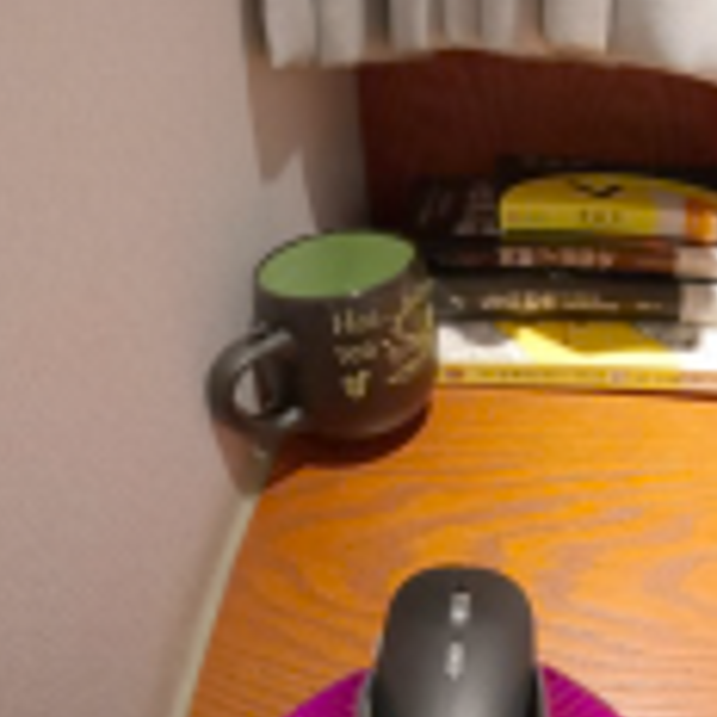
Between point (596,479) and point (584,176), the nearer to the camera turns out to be point (596,479).
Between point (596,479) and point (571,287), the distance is 0.122 metres.
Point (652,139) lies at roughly 0.399 metres from the camera.
